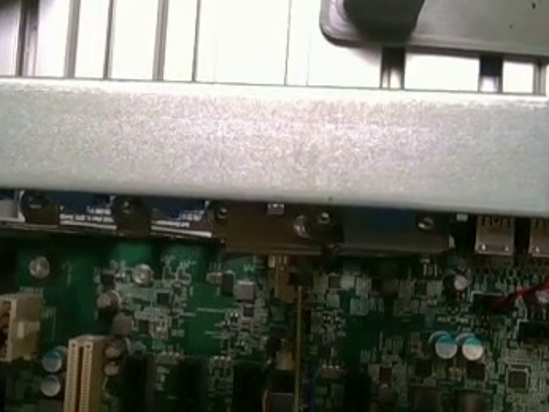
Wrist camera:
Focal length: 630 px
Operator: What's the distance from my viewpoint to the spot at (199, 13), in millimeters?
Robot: I'd say 262 mm.
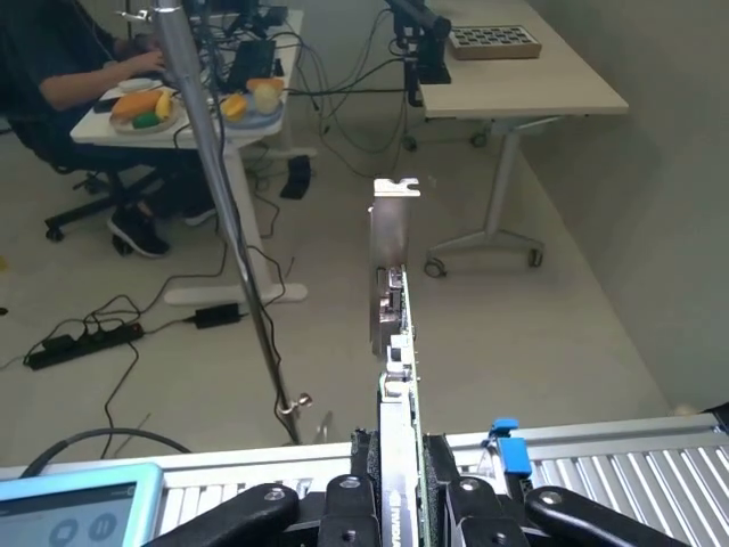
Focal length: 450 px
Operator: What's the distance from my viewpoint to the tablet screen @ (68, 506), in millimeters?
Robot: I'd say 426 mm.
